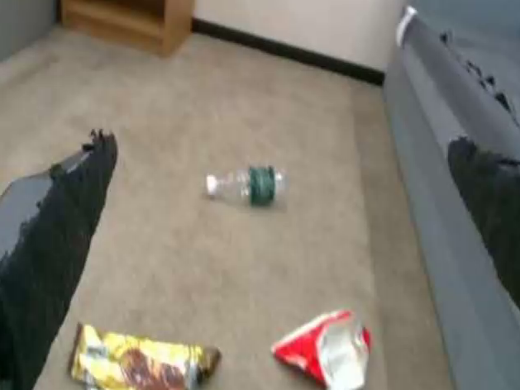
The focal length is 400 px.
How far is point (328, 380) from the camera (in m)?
0.586
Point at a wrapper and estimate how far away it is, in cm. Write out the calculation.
Pixel: (139, 372)
Edges: (70, 361), (197, 384)
Apparent span = √((197 − 70)² + (384 − 361)²) = 129 px
True span ≈ 17.0 cm
Depth = focal length × true span / apparent span = 400 × 17.0 / 129 = 52.7 cm
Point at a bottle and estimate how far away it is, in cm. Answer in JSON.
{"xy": [245, 186], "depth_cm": 89.2}
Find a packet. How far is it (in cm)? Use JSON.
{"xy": [325, 351], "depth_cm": 60.1}
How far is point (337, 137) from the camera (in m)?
1.233
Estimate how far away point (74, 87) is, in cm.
114.0
